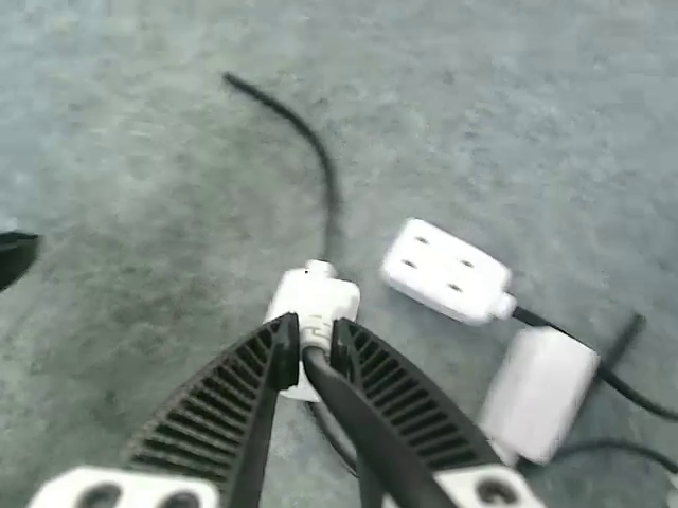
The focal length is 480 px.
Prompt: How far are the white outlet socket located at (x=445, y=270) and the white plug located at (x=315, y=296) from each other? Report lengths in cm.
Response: roughly 7.5 cm

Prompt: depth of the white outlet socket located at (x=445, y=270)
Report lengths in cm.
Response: roughly 20.2 cm

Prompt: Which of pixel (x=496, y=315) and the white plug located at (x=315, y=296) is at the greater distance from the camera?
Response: pixel (x=496, y=315)

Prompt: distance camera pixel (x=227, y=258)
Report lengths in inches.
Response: roughly 8.7 in

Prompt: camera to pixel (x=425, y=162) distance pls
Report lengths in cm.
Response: roughly 23.8 cm

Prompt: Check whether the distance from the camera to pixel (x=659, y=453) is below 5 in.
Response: no

